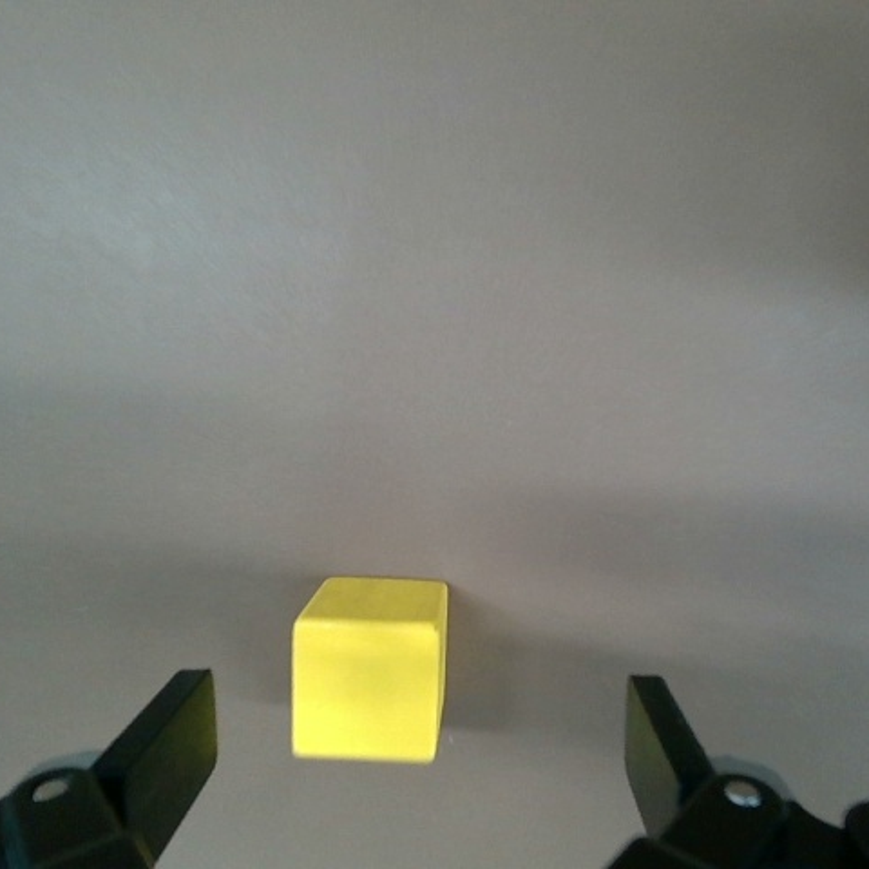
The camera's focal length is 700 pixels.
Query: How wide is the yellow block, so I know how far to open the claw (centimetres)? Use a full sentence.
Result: Side to side, the width of the yellow block is about 5.2 centimeters.
